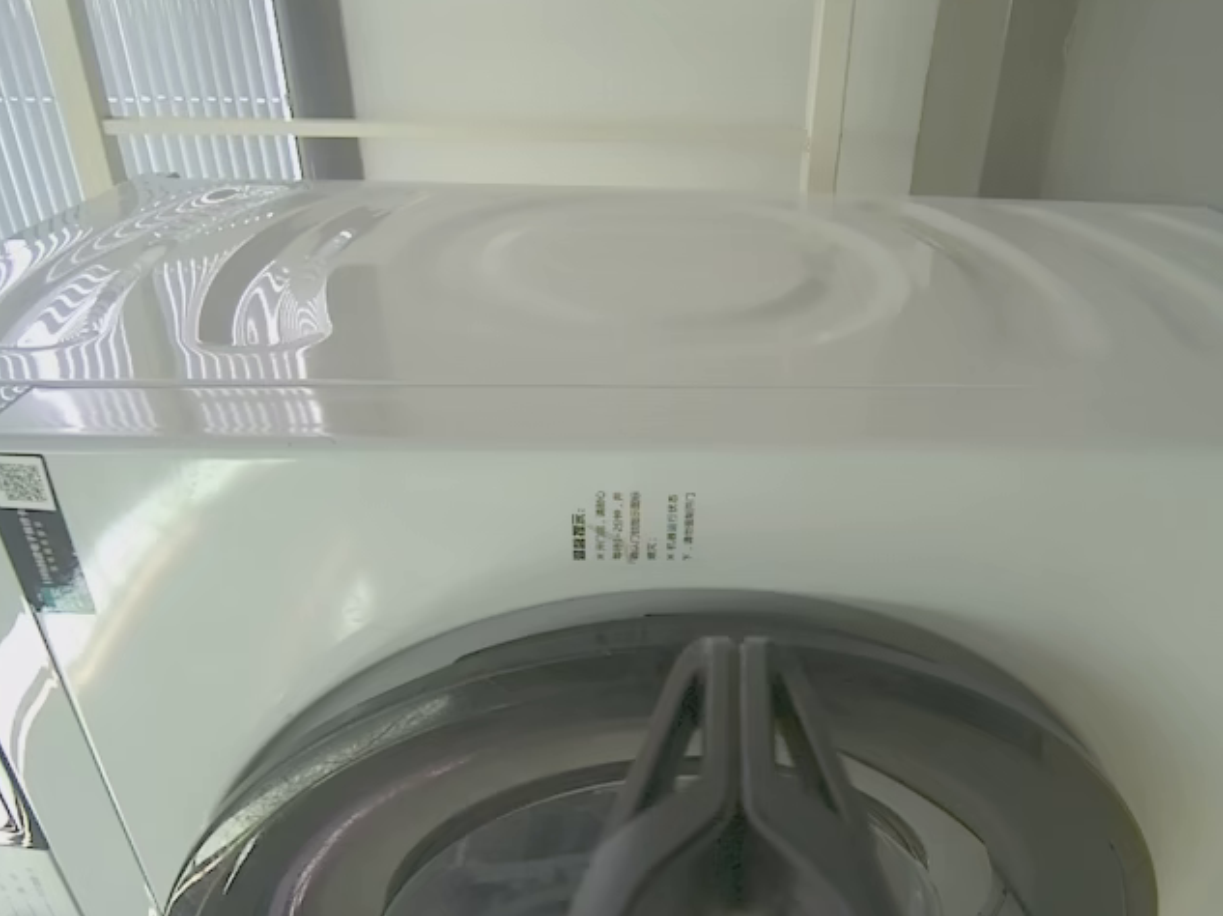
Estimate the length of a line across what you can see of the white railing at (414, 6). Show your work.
True span ≈ 93.9 cm
Opposite edges: (31, 6), (853, 6)
Span in pixels = 853 − 31 = 822 px
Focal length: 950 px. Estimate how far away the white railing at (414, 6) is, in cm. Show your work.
Depth = focal length × true span / span in pixels = 950 × 93.9 / 822 = 108.5 cm
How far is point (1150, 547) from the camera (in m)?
0.391
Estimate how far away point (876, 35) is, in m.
1.174
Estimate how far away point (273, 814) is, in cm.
40.0
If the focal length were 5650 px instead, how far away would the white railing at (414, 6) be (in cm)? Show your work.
Depth = focal length × true span / span in pixels = 5650 × 93.9 / 822 = 645.4 cm
